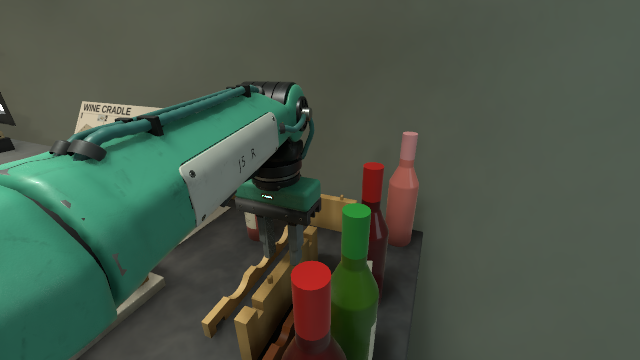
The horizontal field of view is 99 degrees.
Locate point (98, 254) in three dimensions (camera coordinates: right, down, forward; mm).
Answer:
(-85, 29, 106)

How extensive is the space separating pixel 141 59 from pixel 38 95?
25.51 inches

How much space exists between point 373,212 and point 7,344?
1.130 ft

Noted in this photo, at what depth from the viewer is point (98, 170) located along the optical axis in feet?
0.386

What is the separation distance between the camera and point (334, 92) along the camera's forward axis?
62.4 cm

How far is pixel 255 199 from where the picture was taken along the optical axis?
0.364 metres

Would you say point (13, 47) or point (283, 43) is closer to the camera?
point (283, 43)

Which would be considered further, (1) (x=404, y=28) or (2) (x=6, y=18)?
(2) (x=6, y=18)

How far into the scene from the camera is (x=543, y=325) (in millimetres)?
649

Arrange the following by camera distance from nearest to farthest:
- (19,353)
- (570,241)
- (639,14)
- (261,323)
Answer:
1. (19,353)
2. (261,323)
3. (639,14)
4. (570,241)

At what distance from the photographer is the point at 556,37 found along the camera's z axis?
1.469 feet

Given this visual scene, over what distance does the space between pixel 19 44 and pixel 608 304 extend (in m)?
1.904

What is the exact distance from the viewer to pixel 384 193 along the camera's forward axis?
2.212 ft

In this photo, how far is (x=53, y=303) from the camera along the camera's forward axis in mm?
88

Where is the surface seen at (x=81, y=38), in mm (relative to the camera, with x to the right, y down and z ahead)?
(-751, -446, 870)

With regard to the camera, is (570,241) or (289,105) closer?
(289,105)

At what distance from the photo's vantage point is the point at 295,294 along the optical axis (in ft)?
0.602

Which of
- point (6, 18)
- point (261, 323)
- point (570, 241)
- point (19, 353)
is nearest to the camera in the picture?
point (19, 353)

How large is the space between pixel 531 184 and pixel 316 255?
44.6cm

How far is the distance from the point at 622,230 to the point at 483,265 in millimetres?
248

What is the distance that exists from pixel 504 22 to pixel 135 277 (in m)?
0.606

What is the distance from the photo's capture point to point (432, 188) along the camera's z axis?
0.623 metres

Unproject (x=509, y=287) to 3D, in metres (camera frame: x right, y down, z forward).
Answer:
(0.442, 0.251, 0.644)
